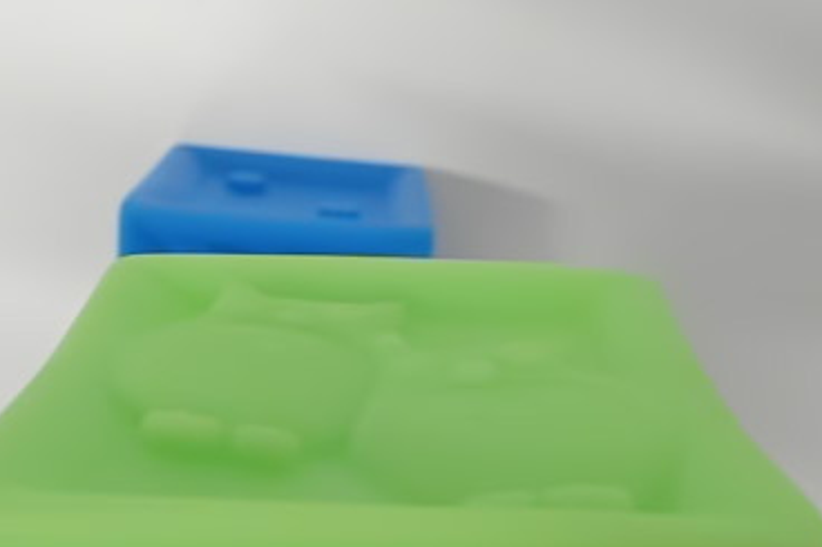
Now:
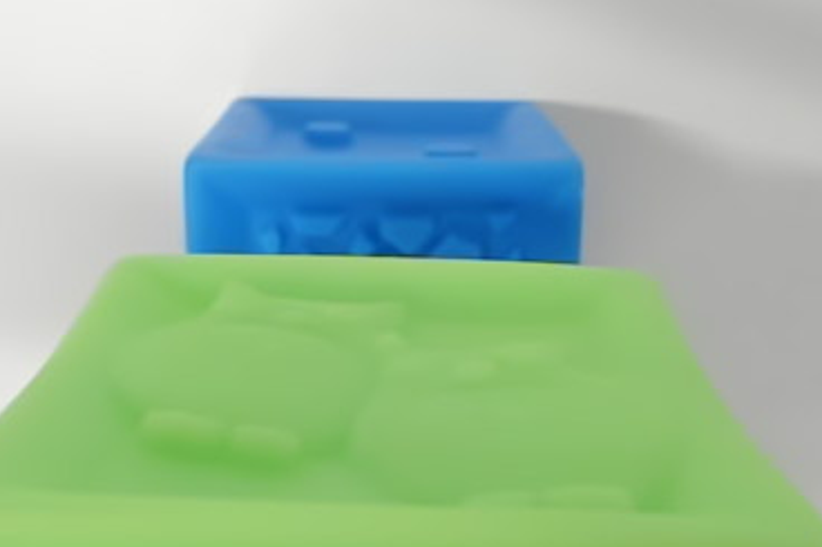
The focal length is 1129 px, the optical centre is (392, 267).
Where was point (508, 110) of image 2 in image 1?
[394, 175]
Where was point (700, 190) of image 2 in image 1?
[550, 249]
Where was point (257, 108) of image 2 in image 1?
[191, 155]
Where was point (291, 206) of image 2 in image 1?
[206, 245]
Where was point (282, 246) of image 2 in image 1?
hidden
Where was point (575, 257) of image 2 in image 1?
hidden
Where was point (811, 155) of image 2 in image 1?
[640, 228]
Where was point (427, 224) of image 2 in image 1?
hidden
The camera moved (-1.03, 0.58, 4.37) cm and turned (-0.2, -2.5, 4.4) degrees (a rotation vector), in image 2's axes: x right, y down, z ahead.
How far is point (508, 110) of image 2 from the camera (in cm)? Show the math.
In image 1: (394, 175)
Lens distortion: small
Corrected for the turn = (394, 175) rotated by (0.2, 2.5, -4.4) degrees = (436, 169)
Shift in x = 436 - 508 = -72 px
Pixels from centre = 436 - 392 = 44 px
Depth = (focal length * move right - pixels from centre * move ahead) / shift = (1129 * (-1.03) - 44 * 4.37) / (-72) = (-1162.87 - 192.28) / (-72) = -1355.15 / (-72) = 18.8 cm
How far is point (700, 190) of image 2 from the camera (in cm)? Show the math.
In image 1: (550, 249)
Lens distortion: small
Corrected for the turn = (550, 249) rotated by (0.2, 2.5, -4.4) degrees = (599, 231)
Shift in x = 599 - 700 = -101 px
Pixels from centre = 599 - 392 = 207 px
Depth = (focal length * move right - pixels from centre * move ahead) / shift = (1129 * (-1.03) - 207 * 4.37) / (-101) = (-1162.87 - 904.59) / (-101) = -2067.46 / (-101) = 20.5 cm
